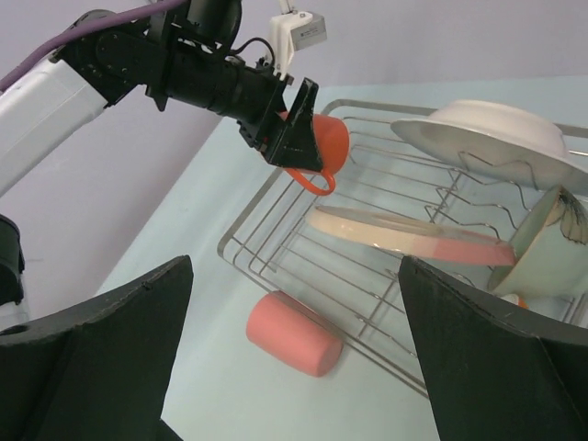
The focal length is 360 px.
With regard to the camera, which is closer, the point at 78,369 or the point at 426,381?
the point at 78,369

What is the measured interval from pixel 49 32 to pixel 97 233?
0.40m

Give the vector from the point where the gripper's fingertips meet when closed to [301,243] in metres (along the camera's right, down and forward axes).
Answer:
(0.007, 0.019, 0.440)

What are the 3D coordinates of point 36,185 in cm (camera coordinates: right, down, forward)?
(-50.5, -6.9, 68.1)

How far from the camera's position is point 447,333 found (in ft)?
0.34

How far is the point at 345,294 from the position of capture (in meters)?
0.50

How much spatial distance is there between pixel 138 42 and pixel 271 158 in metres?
0.17

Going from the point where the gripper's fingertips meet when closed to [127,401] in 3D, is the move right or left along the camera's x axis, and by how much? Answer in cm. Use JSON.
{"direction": "left", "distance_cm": 4.4}

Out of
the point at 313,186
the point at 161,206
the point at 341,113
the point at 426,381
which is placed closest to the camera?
the point at 426,381

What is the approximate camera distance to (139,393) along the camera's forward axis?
100 mm

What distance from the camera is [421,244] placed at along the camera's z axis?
26.5 cm

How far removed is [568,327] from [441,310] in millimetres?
35

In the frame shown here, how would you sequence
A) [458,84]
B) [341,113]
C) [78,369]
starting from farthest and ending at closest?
[341,113] → [458,84] → [78,369]

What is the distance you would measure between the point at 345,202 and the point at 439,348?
1.621 feet

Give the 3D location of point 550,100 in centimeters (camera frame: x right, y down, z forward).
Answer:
(36.6, -17.4, 51.4)

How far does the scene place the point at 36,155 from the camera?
1.014 ft

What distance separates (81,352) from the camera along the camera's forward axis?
7.3cm

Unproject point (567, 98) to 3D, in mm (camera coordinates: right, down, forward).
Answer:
(384, -174, 505)

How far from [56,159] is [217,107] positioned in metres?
0.51

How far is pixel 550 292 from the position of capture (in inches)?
12.30

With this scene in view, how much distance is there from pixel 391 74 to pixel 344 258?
37.5cm

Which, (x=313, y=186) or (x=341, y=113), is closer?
(x=313, y=186)

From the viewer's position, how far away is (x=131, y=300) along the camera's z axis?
9.6 cm

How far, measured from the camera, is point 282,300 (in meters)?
0.45

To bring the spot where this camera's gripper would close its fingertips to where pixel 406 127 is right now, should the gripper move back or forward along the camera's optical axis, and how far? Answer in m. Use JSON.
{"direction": "forward", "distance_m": 0.217}

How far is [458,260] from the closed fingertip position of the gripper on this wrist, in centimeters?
16.9
